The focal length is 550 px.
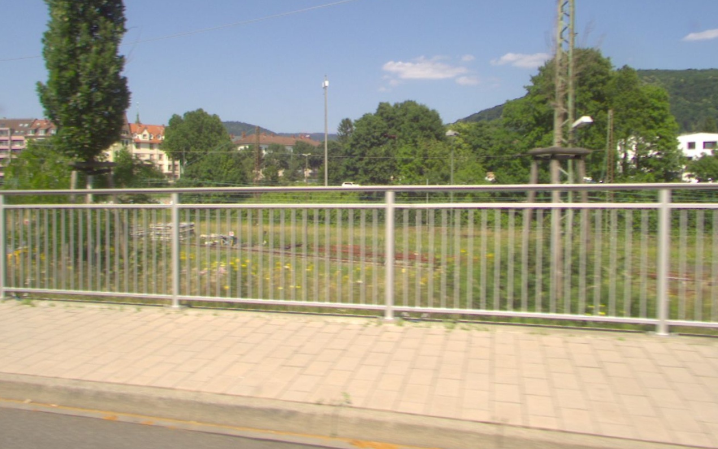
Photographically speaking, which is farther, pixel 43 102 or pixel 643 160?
pixel 643 160

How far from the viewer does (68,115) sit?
8.19 m

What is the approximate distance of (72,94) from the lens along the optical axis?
8125 millimetres

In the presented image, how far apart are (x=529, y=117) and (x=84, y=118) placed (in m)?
77.7

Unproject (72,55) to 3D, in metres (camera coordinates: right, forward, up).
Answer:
(-4.36, 8.15, 2.48)

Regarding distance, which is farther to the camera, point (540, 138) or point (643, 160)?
point (540, 138)

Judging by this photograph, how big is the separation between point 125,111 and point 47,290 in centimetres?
350

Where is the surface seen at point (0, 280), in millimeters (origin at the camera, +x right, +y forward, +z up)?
(-4683, 7146, -697)

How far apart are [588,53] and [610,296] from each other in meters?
3.07

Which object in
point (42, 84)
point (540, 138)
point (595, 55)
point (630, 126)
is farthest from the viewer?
point (540, 138)

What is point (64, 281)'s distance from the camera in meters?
6.60

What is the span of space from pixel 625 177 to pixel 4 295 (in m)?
80.6

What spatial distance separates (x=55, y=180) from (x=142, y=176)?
1.72m

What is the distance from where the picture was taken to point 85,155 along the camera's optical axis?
873cm

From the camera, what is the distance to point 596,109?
78.4m

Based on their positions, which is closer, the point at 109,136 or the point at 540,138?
the point at 109,136

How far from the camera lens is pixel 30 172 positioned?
8.29 meters

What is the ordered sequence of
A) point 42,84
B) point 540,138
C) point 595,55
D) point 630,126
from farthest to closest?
point 540,138 > point 630,126 > point 42,84 > point 595,55

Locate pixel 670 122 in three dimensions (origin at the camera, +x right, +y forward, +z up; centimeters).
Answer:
(4221, 7614, 1333)

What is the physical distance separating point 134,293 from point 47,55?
13.1 ft

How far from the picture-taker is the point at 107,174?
9.58 meters

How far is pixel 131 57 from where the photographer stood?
836 centimetres

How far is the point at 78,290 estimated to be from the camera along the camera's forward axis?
723cm
